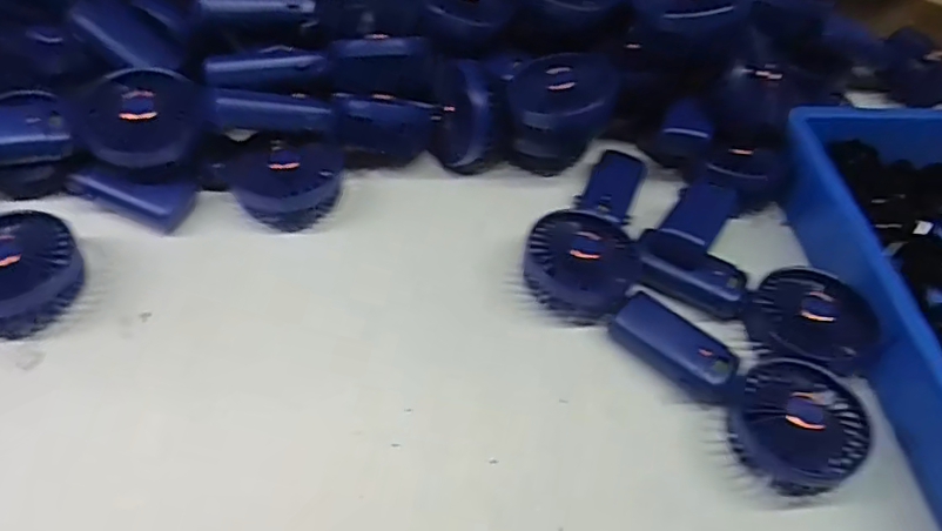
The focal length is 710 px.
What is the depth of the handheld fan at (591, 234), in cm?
56.8
